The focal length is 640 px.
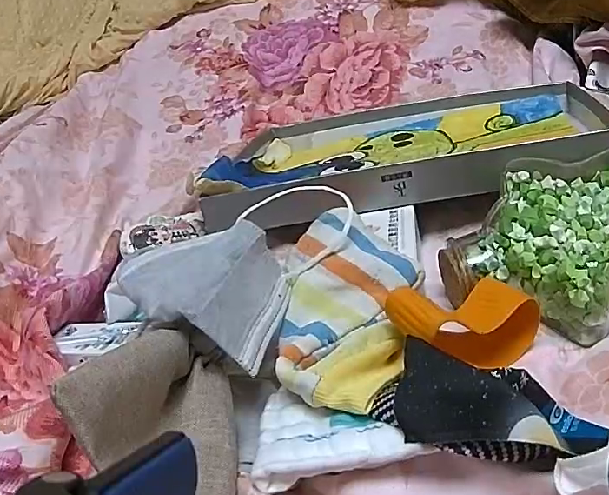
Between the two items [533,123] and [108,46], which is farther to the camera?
[108,46]

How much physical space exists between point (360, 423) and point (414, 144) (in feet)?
1.37

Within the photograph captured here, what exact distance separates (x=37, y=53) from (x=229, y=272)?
78.8cm

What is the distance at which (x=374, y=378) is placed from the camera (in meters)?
0.32

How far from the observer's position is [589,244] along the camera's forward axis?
38.7cm

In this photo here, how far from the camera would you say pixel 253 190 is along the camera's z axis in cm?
51.9

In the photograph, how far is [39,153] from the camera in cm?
66.8

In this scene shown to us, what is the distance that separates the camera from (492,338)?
346mm

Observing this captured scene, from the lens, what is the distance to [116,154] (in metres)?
0.71

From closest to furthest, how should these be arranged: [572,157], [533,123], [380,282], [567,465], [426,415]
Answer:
[567,465] < [426,415] < [380,282] < [572,157] < [533,123]

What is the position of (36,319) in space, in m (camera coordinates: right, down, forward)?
(-0.186, 0.047, 0.415)

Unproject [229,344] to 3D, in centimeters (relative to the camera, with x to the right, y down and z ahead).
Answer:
(-4.0, 5.1, 34.1)

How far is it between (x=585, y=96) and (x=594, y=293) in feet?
0.98

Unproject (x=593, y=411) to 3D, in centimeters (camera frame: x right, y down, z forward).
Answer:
(15.7, 9.0, 31.9)

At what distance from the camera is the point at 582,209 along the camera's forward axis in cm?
41.8

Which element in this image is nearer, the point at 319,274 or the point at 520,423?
the point at 520,423

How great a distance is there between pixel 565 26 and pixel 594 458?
27.03 inches

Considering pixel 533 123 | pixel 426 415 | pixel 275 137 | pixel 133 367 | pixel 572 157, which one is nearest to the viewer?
pixel 426 415

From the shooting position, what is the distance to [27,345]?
41.1 cm

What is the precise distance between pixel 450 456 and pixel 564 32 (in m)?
0.68

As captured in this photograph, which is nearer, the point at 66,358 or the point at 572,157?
the point at 66,358

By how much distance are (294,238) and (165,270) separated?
0.632 feet

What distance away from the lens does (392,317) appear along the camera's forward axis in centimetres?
34.8
